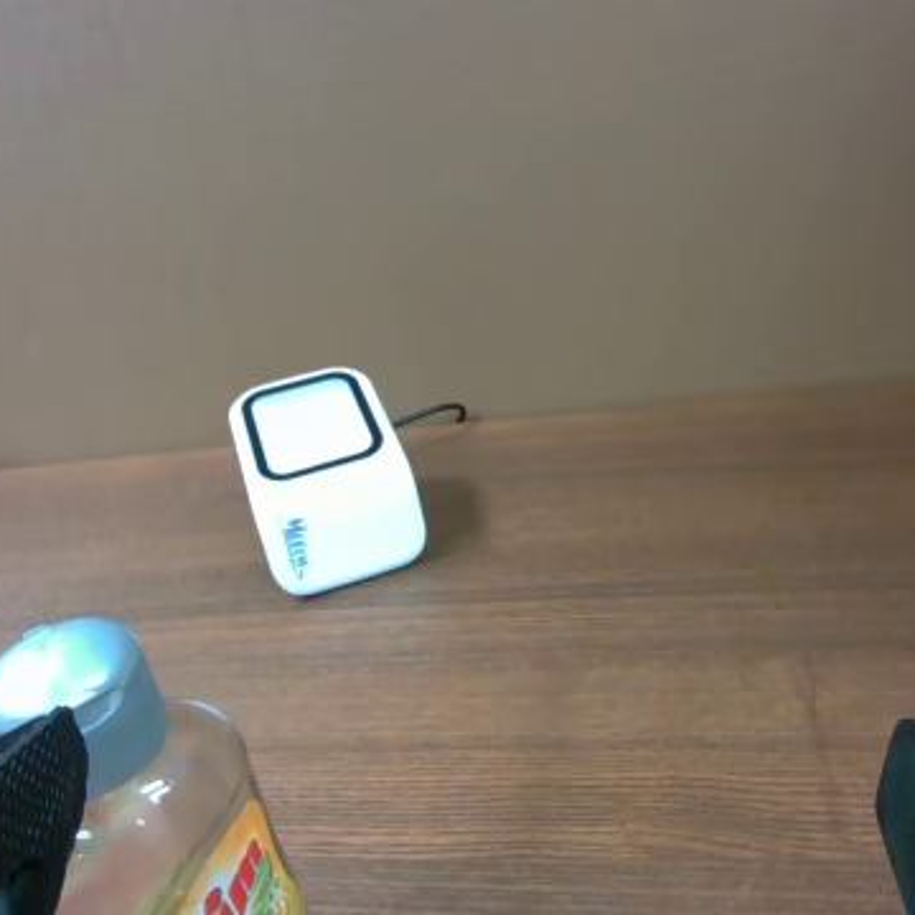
Determine the left-right offset of the bottle seen at (148, 789) from the fingertips. Tell me briefly. Something like 2.7 inches to the left.
Which way is the scanner seen at (329, 484) from the gripper, left or right? Tell me briefly. Left, that's it.
by how far is the bottle seen at (148, 789) above or below the gripper axis in the wrist cam image
Tell me briefly. 2.4 inches down in the tool frame.
